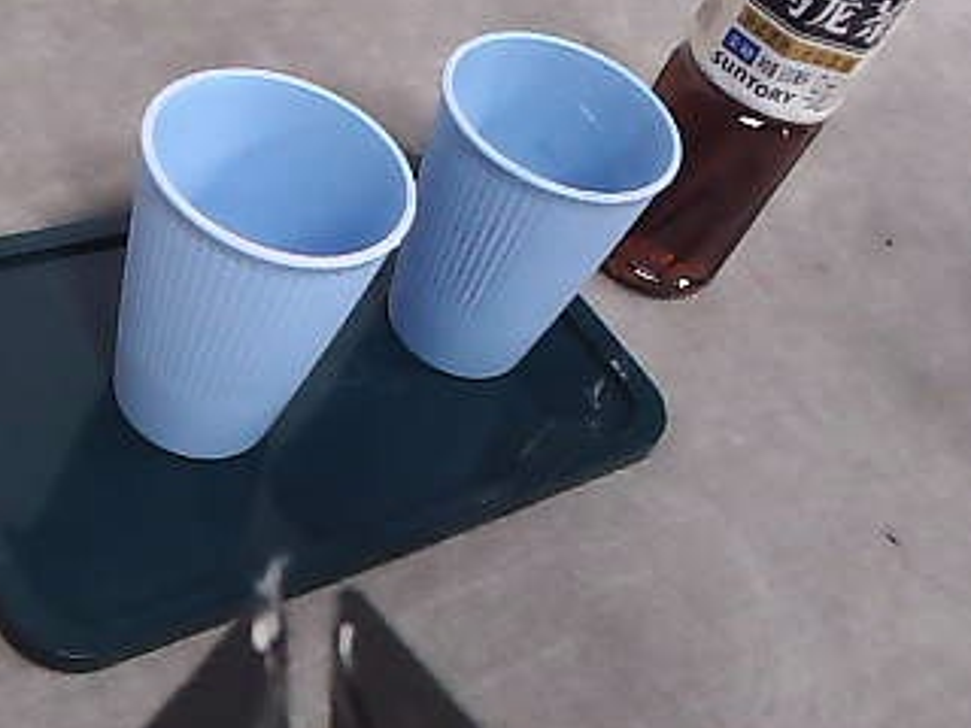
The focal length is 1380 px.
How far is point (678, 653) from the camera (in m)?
0.466
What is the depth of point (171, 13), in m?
0.626
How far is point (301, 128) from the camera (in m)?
0.433
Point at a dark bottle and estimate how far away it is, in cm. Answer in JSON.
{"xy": [805, 1], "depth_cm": 46.4}
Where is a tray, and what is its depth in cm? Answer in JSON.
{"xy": [110, 544], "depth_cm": 42.6}
